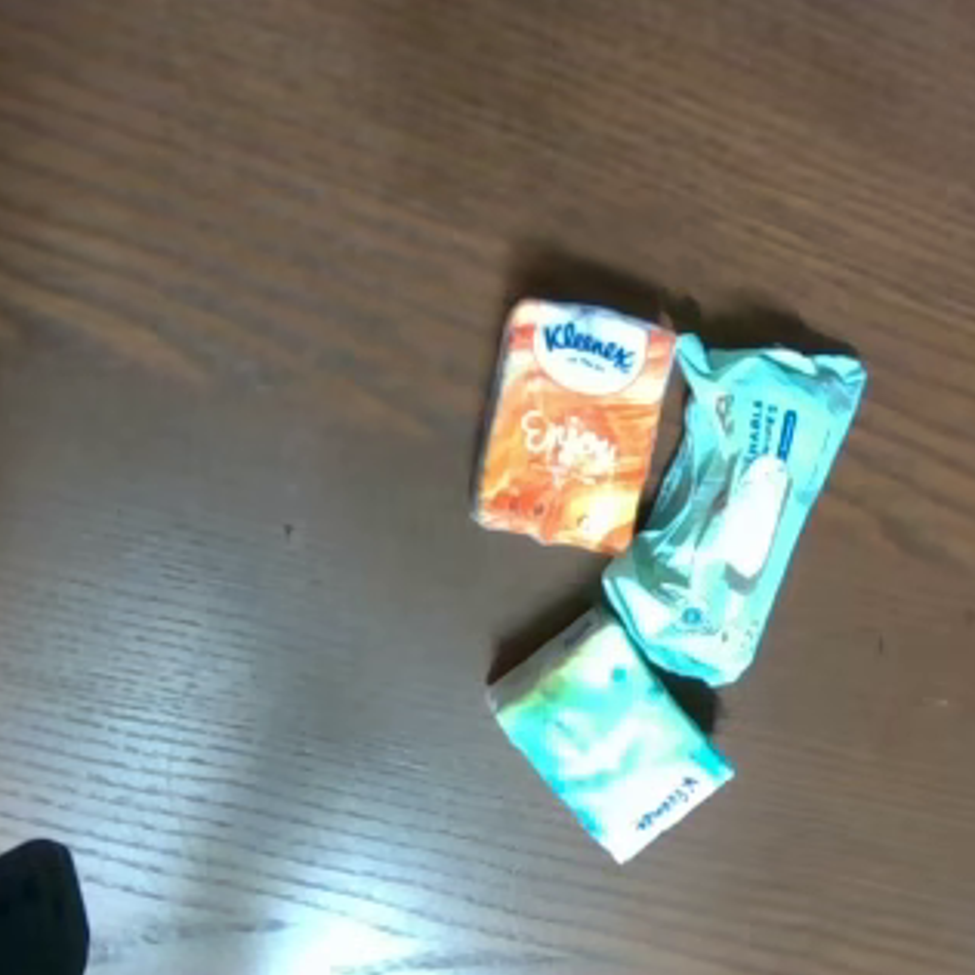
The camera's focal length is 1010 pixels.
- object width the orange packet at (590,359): 2.0 in
